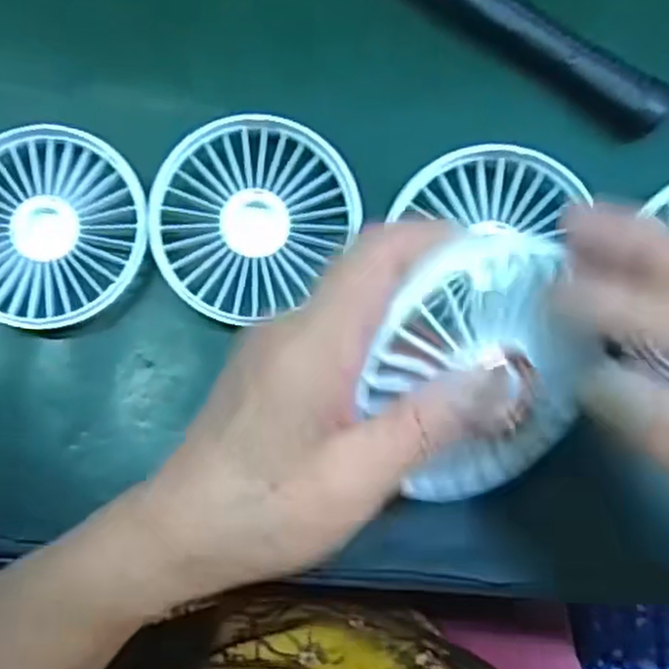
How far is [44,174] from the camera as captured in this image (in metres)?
0.33

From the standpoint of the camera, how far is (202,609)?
1.202 ft

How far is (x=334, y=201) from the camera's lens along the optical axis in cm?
33.7

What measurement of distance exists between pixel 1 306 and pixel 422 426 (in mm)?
200

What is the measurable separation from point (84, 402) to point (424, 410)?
0.17m

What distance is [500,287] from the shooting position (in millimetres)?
242

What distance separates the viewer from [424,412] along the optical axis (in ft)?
0.71

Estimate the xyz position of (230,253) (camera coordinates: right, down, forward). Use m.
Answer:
(-0.047, -0.034, 0.325)

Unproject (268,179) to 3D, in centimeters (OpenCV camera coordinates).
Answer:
(-3.2, -6.6, 33.3)

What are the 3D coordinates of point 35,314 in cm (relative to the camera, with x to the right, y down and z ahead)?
(-13.2, -0.8, 31.2)

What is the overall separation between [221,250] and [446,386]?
0.14 m

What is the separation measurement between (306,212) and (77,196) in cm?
10.1

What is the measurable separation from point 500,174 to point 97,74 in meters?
0.19

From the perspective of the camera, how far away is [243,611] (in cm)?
36.3

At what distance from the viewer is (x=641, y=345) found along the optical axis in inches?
8.43

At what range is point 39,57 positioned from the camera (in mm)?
354

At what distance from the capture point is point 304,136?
0.34 m

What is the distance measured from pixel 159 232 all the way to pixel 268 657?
0.20m
